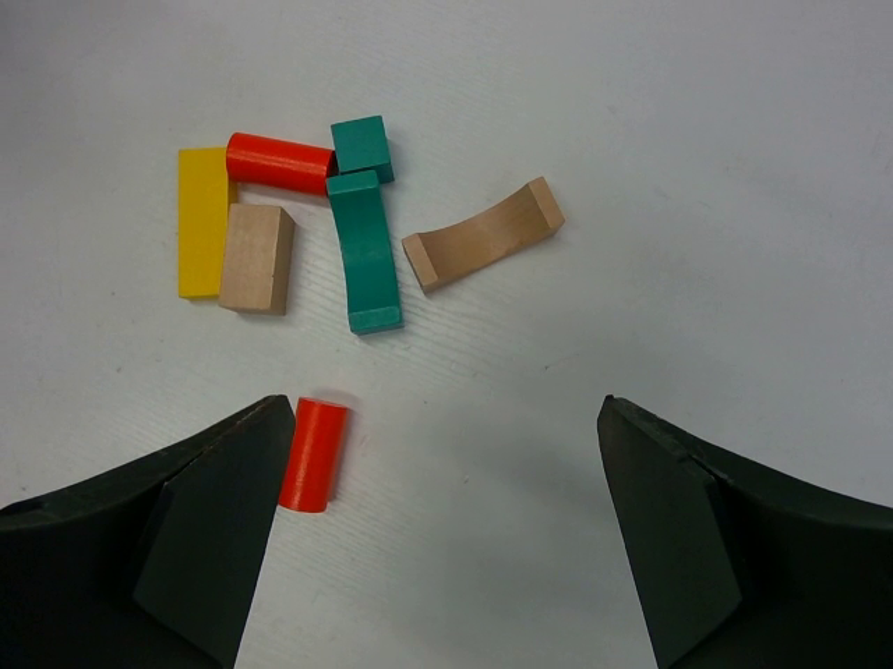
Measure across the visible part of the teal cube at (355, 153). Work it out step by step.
Physical span ≈ 2.4 cm
Edge pixels: (337, 157), (388, 148)
Span in the image = √((388 − 337)² + (157 − 148)²) = 52 px
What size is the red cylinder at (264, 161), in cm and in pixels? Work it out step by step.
Physical span ≈ 5.2 cm
Edge pixels: (227, 155), (333, 173)
Span in the image = √((333 − 227)² + (173 − 155)²) = 108 px
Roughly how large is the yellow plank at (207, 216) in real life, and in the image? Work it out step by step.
Physical span ≈ 7.5 cm
Edge pixels: (207, 148), (207, 297)
Span in the image = 297 − 148 = 149 px
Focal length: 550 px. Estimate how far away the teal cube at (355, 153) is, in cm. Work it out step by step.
Distance = focal length × physical span / span in the image = 550 × 2.4 / 52 = 25.4 cm
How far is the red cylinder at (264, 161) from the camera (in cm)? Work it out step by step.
Distance = focal length × physical span / span in the image = 550 × 5.2 / 108 = 26.5 cm
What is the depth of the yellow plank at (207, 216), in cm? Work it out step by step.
Distance = focal length × physical span / span in the image = 550 × 7.5 / 149 = 27.7 cm
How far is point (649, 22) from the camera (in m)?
0.293
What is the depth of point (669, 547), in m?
0.101
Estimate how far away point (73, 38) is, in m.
0.288
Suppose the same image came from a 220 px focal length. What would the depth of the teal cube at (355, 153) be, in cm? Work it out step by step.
Distance = focal length × physical span / span in the image = 220 × 2.4 / 52 = 10.2 cm
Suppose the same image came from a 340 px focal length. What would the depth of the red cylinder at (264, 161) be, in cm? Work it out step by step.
Distance = focal length × physical span / span in the image = 340 × 5.2 / 108 = 16.4 cm
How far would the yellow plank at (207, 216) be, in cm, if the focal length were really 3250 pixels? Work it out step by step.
Distance = focal length × physical span / span in the image = 3250 × 7.5 / 149 = 163.6 cm
